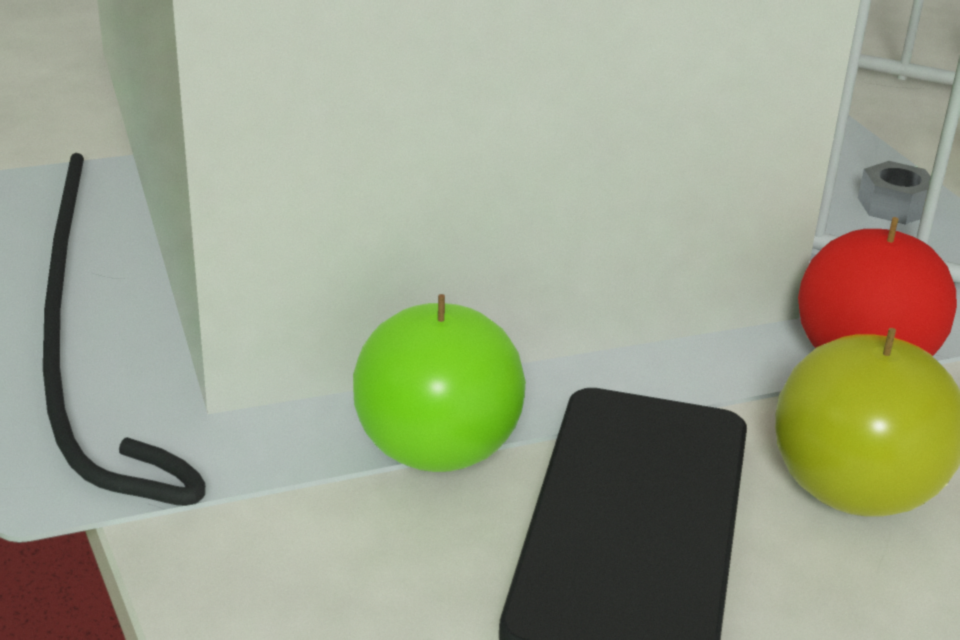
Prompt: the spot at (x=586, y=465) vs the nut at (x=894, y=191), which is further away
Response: the nut at (x=894, y=191)

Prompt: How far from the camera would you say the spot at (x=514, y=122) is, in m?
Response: around 0.516 meters

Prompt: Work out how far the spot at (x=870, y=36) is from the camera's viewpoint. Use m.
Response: around 0.915 meters

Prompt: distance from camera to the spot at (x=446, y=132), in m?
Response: around 0.509 meters

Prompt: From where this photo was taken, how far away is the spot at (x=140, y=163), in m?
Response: around 0.685 meters

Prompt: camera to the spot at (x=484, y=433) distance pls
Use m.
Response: around 0.490 meters

